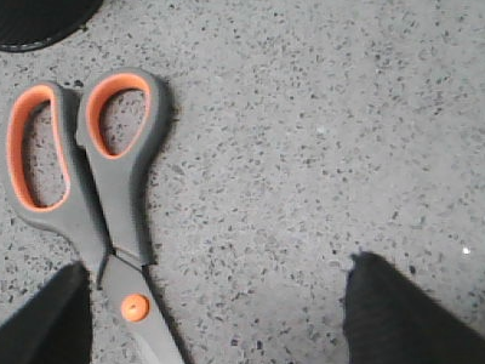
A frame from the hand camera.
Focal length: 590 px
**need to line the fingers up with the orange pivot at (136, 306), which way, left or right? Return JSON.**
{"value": "left"}

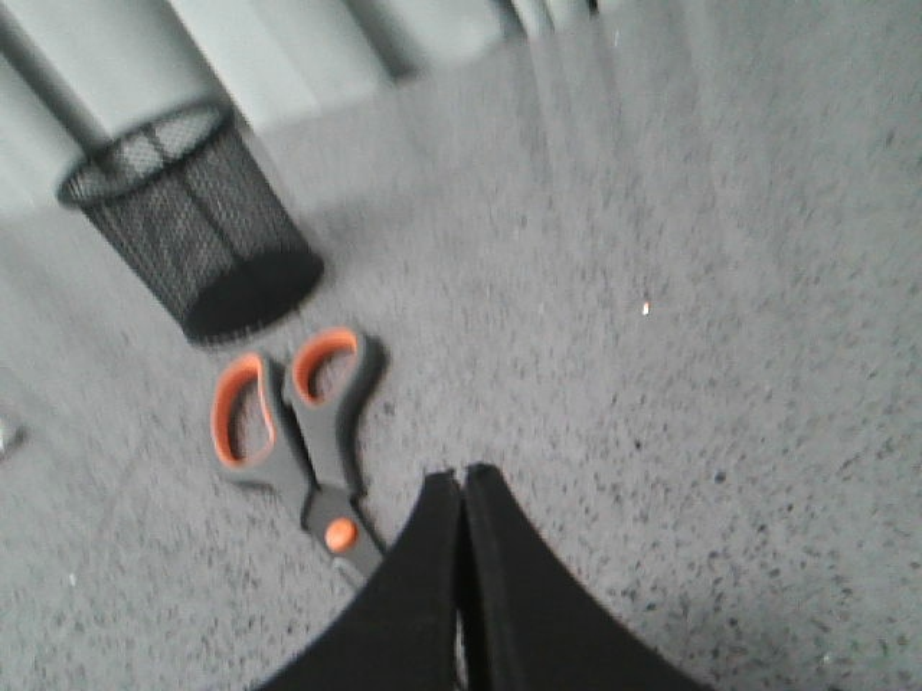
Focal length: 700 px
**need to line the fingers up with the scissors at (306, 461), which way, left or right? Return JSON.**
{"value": "left"}

